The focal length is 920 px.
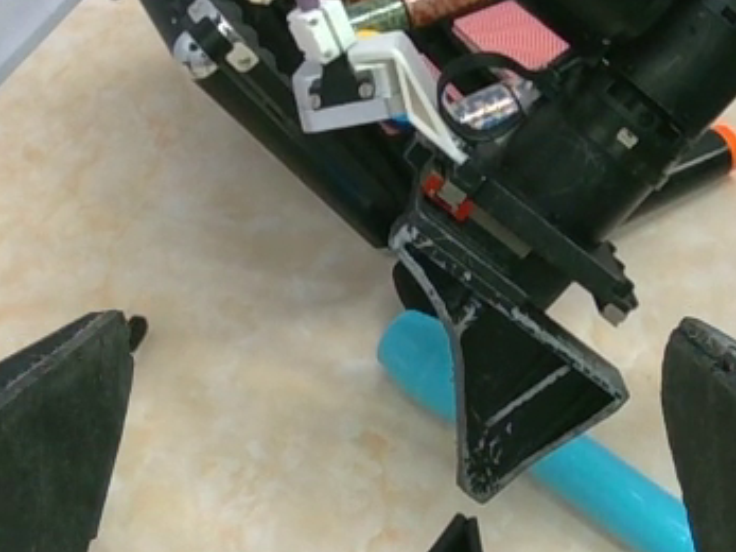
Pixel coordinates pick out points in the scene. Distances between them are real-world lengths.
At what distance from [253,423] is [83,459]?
1.339 feet

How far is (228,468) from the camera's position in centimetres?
51.8

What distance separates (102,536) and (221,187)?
258 millimetres

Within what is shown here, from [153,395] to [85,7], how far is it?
44.0 centimetres

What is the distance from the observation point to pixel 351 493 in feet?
1.640

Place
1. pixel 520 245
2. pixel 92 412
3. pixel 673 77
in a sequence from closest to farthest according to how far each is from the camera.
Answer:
1. pixel 92 412
2. pixel 673 77
3. pixel 520 245

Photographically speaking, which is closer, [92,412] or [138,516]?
[92,412]

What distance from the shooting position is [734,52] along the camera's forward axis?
0.310m

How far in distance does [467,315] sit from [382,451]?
0.691 feet

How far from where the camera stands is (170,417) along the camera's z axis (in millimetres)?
545

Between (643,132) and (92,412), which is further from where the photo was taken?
(643,132)

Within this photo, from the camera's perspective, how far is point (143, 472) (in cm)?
52.4

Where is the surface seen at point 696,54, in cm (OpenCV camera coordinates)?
(11.3, -7.6, 31.0)

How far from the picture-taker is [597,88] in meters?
0.324

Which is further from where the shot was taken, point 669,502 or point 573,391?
point 669,502

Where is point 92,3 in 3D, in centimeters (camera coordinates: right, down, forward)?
(-25.3, -25.0, 83.2)

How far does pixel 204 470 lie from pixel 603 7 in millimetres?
344

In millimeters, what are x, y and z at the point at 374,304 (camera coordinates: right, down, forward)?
(4, 17, 576)

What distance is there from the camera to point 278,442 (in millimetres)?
524

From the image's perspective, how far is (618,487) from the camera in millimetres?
450

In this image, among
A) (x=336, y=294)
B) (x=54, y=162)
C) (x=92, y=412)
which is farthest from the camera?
(x=54, y=162)

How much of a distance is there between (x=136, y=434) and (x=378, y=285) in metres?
0.171

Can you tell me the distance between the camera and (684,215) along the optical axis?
1.926 feet
